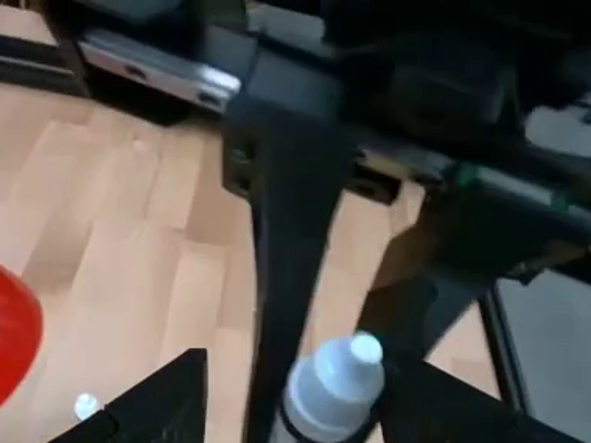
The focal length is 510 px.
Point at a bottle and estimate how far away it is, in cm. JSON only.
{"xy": [333, 387], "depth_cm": 9.9}
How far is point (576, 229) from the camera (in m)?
0.11
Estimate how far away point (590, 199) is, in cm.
12.6
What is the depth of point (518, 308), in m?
1.74
